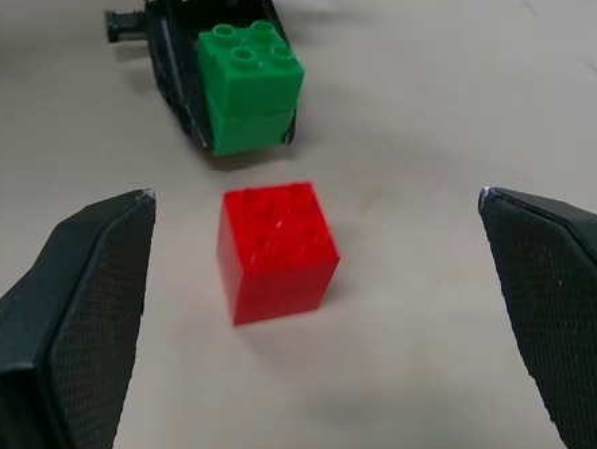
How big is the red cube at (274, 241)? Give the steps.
Real size: about 4.3 cm
Opposite edges: (264, 189), (290, 315)
Size in the image = sqrt((290 - 264)^2 + (315 - 189)^2) = 129 px
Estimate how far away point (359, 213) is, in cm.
21.4
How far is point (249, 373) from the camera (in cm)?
16.7
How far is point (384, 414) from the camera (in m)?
0.162
